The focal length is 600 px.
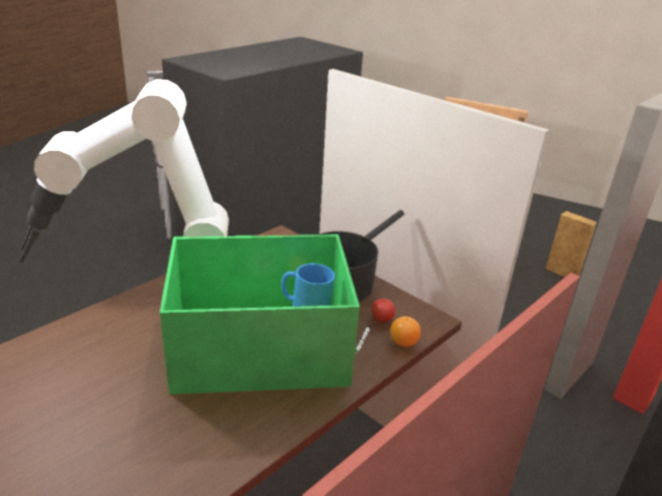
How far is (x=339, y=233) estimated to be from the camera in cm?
170.9

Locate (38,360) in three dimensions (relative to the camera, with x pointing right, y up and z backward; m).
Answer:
(-0.669, -0.257, -1.338)

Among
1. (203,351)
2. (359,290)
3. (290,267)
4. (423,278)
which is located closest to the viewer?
(203,351)

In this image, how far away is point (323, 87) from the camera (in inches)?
107.36

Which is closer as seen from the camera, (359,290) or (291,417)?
(291,417)

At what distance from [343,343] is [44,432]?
2.058ft

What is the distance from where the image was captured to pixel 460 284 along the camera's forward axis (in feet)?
5.865

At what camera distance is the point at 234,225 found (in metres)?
2.650

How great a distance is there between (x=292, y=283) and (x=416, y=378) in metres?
0.755

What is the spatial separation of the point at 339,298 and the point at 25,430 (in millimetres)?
727

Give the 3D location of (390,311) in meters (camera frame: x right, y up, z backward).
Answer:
(0.150, -0.160, -1.510)

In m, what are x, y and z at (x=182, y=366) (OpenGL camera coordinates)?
(-0.312, -0.249, -1.240)

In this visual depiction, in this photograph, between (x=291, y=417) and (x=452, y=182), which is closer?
(x=291, y=417)

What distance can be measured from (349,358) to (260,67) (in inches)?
62.59

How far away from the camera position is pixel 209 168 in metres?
2.565

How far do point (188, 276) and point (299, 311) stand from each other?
39.7cm

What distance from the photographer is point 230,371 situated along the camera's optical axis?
1.264m

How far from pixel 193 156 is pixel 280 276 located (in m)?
0.366

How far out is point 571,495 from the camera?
207.0 centimetres

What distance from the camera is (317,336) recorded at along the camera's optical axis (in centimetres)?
124.6

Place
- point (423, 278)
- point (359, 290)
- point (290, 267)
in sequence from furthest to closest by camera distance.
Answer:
point (423, 278), point (359, 290), point (290, 267)

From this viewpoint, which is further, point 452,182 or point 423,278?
point 423,278

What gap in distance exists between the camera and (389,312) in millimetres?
1508
